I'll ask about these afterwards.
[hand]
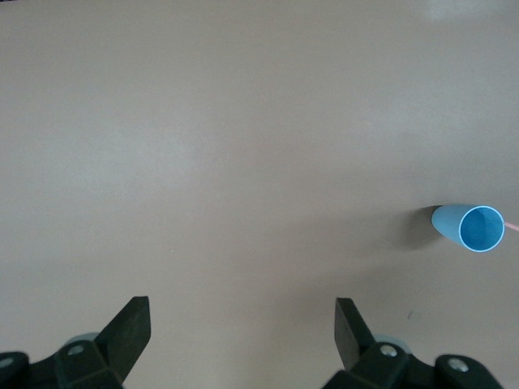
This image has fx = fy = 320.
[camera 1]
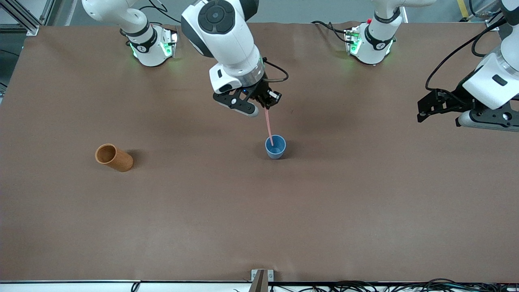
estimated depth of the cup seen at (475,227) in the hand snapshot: 585 millimeters
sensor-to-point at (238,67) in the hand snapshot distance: 585 millimeters
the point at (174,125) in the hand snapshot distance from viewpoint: 593 millimeters
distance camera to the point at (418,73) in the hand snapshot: 593 millimeters
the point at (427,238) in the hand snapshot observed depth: 626 millimeters
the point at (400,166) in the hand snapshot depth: 610 millimeters
